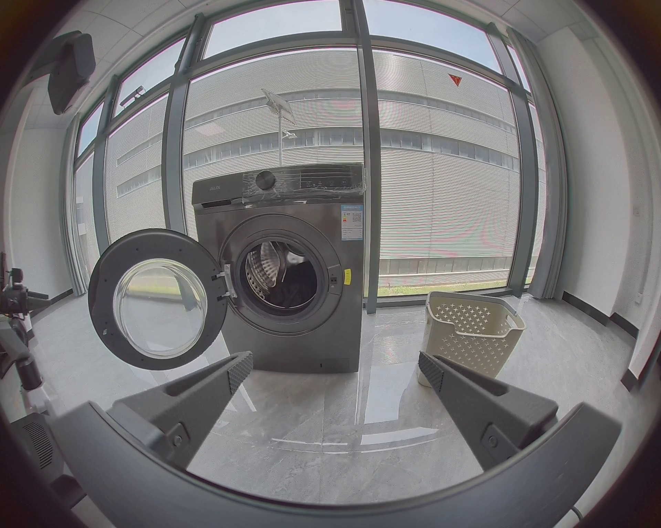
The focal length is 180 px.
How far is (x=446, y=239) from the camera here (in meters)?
1.166

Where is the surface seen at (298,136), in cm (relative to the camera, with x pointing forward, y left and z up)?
(101.2, 21.3, 83.6)

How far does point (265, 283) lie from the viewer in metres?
0.687

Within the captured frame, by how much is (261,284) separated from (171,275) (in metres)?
0.334

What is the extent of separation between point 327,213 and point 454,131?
1199mm

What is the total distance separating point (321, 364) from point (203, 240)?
2.196ft

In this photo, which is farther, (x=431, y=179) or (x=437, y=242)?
(x=437, y=242)

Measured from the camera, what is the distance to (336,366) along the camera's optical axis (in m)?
0.698

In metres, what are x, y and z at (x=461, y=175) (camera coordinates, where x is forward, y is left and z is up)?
(1.002, -0.909, 0.618)

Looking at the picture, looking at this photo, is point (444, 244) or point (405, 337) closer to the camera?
point (405, 337)

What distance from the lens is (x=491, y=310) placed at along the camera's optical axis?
61.3cm

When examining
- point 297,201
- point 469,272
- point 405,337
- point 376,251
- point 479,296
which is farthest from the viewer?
point 469,272

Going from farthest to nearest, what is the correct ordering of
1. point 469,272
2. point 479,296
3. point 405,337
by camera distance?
1. point 469,272
2. point 405,337
3. point 479,296

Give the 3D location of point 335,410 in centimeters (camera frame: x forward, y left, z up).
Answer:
(55.0, -1.6, -54.8)

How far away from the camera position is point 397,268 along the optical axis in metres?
1.260

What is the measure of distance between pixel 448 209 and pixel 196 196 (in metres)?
1.415

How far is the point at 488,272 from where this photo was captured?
128.6 centimetres

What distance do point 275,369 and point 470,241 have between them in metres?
1.546

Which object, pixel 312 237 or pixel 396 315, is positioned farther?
pixel 396 315

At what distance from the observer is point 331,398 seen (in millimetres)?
605

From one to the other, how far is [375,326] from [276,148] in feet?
4.324

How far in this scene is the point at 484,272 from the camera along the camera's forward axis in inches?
50.76

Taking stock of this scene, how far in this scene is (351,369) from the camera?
702mm
